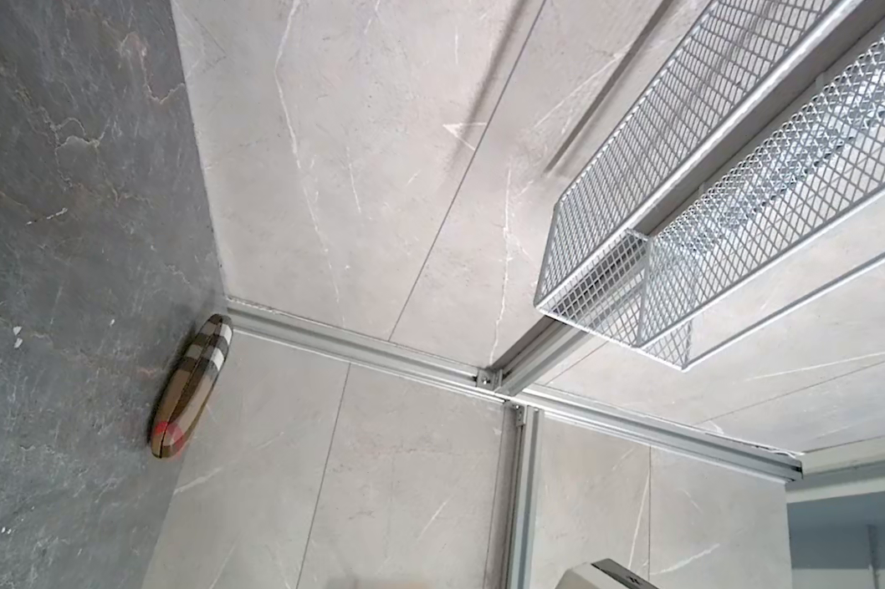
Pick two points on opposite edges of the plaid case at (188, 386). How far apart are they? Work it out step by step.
True size ≈ 15.1 cm
Opposite edges: (159, 457), (220, 314)
Size in pixels = √((220 - 159)² + (457 - 314)²) = 155 px
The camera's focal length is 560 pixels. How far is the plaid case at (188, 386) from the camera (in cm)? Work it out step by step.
Depth = focal length × true size / size in pixels = 560 × 15.1 / 155 = 54.6 cm
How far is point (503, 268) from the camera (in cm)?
61.1
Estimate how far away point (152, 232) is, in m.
0.415
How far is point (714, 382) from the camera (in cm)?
74.3
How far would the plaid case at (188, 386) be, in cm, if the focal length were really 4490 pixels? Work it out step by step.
Depth = focal length × true size / size in pixels = 4490 × 15.1 / 155 = 437.4 cm
